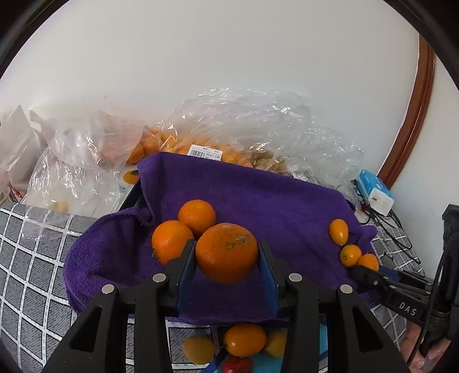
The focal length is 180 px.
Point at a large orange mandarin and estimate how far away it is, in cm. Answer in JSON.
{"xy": [227, 251], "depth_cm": 9.7}
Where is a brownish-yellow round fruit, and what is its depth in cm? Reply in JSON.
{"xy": [198, 347], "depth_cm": 9.2}
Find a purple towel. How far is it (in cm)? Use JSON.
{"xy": [289, 213], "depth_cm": 25.8}
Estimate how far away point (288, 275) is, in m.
0.075
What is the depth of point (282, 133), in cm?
33.6
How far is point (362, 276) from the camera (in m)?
0.144
